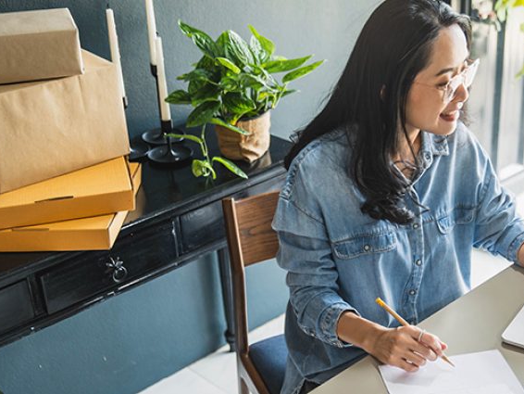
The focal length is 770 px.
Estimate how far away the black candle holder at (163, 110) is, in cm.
198.4
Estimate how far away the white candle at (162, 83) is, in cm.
182.7
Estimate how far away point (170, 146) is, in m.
1.902
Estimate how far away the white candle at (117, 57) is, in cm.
174.4
